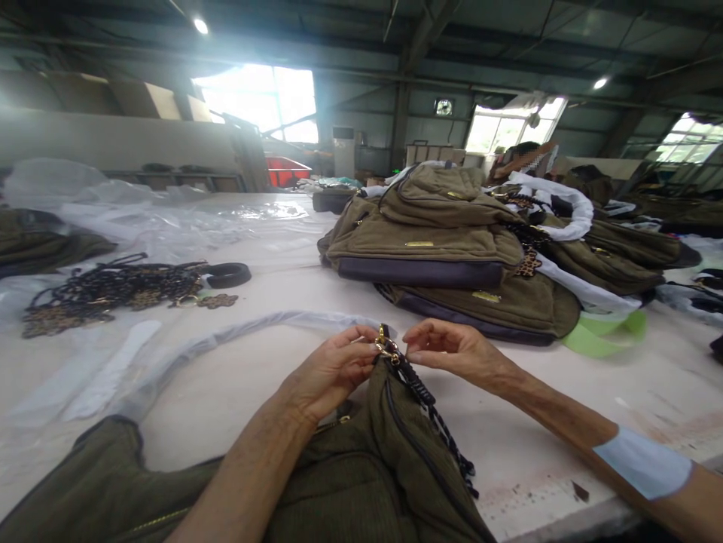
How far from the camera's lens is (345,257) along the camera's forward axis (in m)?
0.400

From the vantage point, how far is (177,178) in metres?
2.102

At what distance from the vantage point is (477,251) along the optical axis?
1.129ft

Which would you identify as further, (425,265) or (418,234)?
(418,234)

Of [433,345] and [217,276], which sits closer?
[433,345]

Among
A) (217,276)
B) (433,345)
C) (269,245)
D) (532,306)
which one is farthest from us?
(269,245)

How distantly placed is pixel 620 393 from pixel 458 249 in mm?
333

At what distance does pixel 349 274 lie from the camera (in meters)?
0.399

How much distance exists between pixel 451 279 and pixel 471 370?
0.178 metres

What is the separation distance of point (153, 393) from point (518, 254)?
52.3cm

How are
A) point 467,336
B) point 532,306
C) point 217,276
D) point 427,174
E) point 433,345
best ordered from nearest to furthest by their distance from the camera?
point 467,336
point 433,345
point 532,306
point 427,174
point 217,276

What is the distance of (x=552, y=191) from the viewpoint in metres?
0.468

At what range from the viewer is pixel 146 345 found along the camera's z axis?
14.81 inches

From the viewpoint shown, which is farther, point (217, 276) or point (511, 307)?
point (217, 276)

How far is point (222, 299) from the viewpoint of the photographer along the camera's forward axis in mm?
486

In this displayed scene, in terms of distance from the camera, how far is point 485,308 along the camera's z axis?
35.9cm

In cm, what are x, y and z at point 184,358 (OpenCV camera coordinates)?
(-23.3, 15.4, 33.8)

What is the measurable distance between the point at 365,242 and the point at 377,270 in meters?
0.073

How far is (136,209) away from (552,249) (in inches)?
46.46

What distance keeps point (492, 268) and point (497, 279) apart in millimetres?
25

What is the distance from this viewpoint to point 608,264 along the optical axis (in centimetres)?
35.4

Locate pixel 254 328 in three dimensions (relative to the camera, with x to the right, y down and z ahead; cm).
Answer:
(-16.9, 12.1, 39.6)

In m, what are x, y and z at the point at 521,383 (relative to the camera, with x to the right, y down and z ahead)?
(0.149, 0.137, 0.207)
